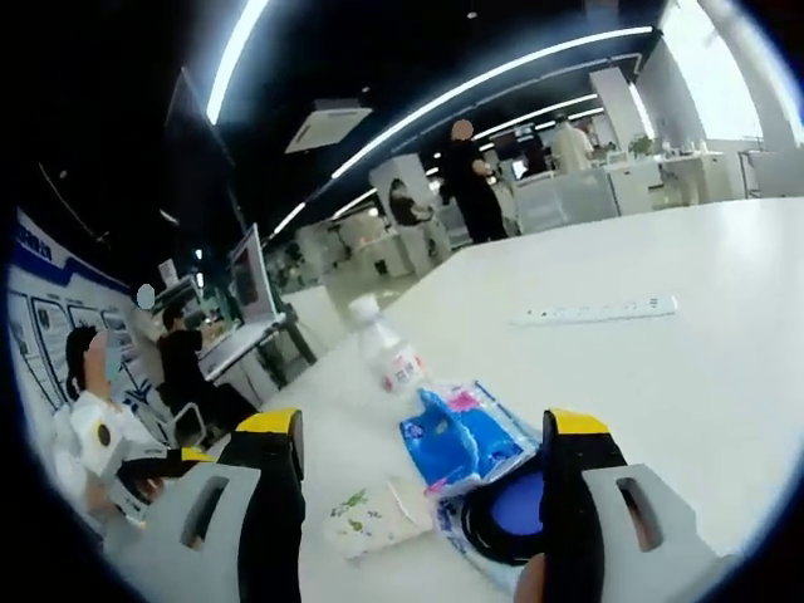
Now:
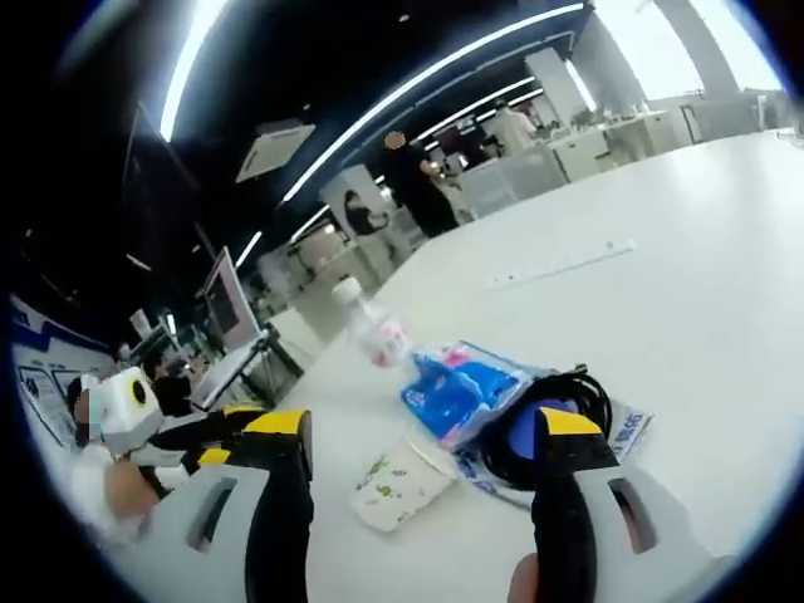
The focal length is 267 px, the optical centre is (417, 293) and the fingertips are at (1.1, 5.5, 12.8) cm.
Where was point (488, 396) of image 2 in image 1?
[485, 458]
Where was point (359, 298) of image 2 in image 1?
[375, 319]
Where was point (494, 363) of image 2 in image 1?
[501, 420]
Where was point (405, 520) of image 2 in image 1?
[371, 553]
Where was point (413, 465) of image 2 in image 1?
[389, 510]
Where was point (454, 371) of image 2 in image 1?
[457, 419]
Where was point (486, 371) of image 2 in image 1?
[492, 426]
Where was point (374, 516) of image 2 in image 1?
[342, 545]
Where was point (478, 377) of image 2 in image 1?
[480, 433]
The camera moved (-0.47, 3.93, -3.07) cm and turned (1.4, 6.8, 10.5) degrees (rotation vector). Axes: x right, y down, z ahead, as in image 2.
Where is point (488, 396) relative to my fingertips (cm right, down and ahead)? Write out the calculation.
Same point in image 1: (485, 458)
Lens distortion: too large to triangulate
Depth by eye: about 20.7 cm
Right of the camera: about 6.0 cm
Down from the camera: about 8.7 cm
From the fingertips = (right, down, depth) - fingertips = (6.0, 8.7, 20.7) - (1.1, 5.5, 12.8) = (4.9, 3.2, 7.9) cm
Between the fingers? no
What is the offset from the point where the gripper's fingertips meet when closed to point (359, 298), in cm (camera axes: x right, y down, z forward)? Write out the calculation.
Same point in image 1: (375, 319)
Lens distortion: small
Without the rotation = (375, 319) rotated by (-1.4, -6.8, -10.5) degrees = (348, 337)
Shift in y = 337 - 298 = 39 px
Pixels from centre = 337 - 293 = 44 px
Depth = (focal length * move down - pixels from centre * move ahead) / shift = (267 * 3.93 - 44 * (-3.07)) / 39 = (1049.31 - (-135.08)) / 39 = 1184.39 / 39 = 30.4 cm
Right of the camera = (x - centre x) * depth / focal length = (359 - 417) * 30.4 / 267 = -6.6 cm
Down from the camera = (y - centre y) * depth / focal length = (298 - 293) * 30.4 / 267 = 0.6 cm
From the fingertips = (right, down, depth) - fingertips = (-6.6, 0.6, 30.4) - (1.1, 5.5, 12.8) = (-7.7, -4.9, 17.6) cm
Between the fingers? no
